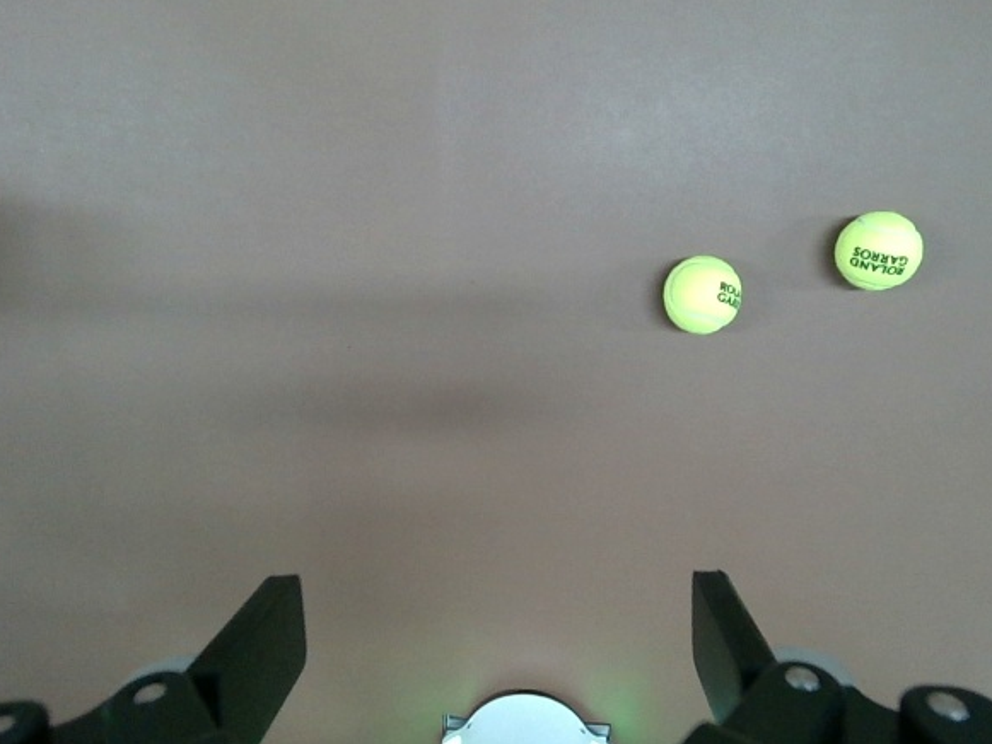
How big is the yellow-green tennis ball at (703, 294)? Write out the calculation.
Physical size: about 6.6 cm
Opposite edges: (703, 256), (703, 333)
Size in pixels = 333 - 256 = 77 px
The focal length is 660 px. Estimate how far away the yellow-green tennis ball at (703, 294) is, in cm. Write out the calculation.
Distance = focal length * physical size / size in pixels = 660 * 6.6 / 77 = 56.6 cm
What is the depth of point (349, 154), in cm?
60.2
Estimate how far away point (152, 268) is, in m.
0.63
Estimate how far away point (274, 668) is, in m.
0.13
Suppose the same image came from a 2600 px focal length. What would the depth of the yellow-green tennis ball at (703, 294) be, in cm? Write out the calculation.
Distance = focal length * physical size / size in pixels = 2600 * 6.6 / 77 = 222.9 cm
